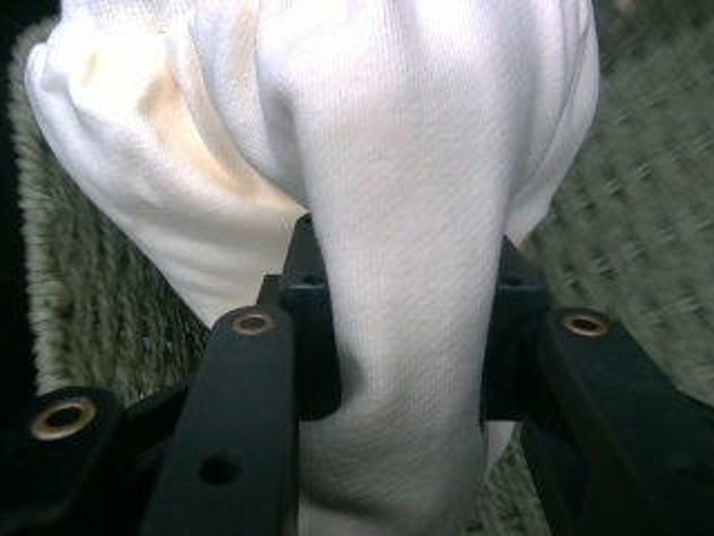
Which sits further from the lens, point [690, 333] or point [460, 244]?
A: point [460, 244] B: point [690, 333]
B
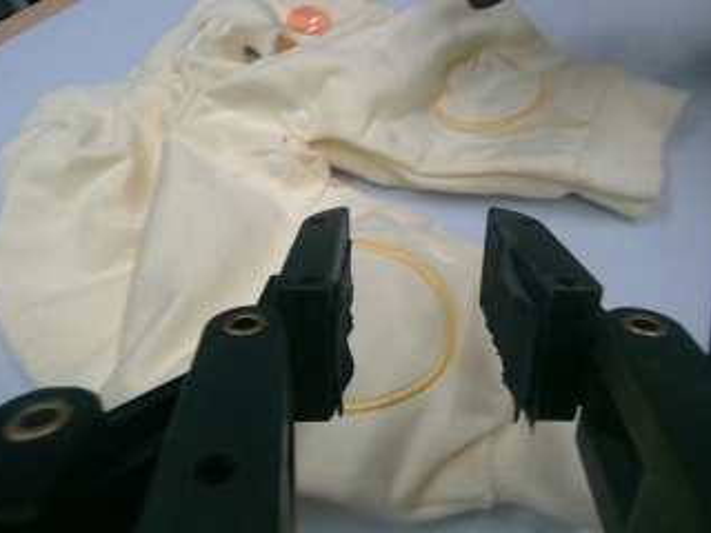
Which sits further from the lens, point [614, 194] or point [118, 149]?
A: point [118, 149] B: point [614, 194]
A
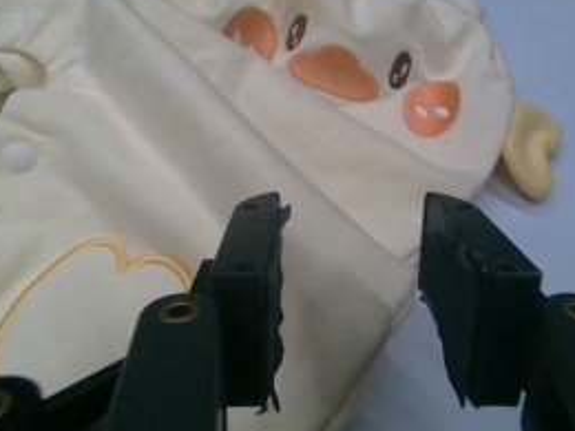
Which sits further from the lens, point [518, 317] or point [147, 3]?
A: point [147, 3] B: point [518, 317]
A
